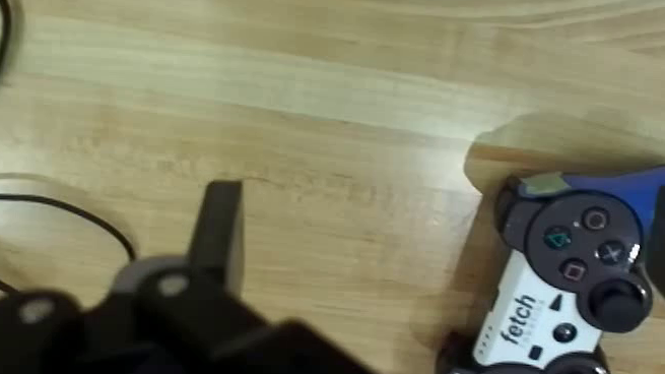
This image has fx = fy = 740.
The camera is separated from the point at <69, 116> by 32.5 cm.
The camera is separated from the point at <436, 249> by 36.5 cm.
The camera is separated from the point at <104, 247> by 35.4 cm.
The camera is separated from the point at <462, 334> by 38.5 cm.
